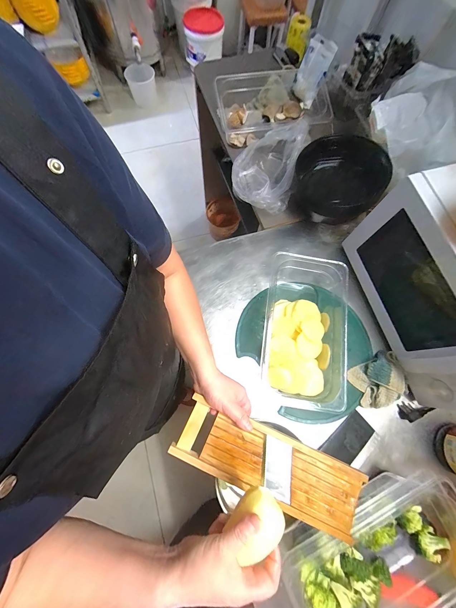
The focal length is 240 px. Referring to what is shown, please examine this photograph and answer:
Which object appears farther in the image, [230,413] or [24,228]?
[230,413]

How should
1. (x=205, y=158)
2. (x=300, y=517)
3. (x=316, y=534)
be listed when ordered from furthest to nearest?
1. (x=205, y=158)
2. (x=316, y=534)
3. (x=300, y=517)

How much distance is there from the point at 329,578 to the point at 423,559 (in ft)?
0.62

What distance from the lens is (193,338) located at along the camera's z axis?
391 mm

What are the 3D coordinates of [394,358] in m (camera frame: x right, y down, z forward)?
(0.396, 0.130, 0.561)

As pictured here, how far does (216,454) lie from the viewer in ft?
1.24

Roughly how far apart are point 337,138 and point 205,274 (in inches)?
20.75

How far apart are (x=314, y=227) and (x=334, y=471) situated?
0.57 metres

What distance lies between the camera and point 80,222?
18.7cm

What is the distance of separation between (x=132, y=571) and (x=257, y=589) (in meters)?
0.14

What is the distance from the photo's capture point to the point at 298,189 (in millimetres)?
692

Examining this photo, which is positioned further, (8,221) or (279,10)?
(279,10)

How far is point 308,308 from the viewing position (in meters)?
0.56

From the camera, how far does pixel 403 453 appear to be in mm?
532

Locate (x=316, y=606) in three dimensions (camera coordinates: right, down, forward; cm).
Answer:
(15.0, 51.3, 40.1)

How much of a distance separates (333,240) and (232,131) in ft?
1.50

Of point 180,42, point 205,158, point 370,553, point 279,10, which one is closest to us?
point 370,553

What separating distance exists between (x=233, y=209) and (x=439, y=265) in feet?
3.77

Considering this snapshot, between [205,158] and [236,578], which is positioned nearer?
[236,578]

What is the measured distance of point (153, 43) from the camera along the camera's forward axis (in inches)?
70.27

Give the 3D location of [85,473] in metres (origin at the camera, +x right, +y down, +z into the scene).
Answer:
(-0.139, 0.165, 0.231)

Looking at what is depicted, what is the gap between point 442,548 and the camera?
1.408ft

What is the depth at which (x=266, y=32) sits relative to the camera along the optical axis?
1.79 m
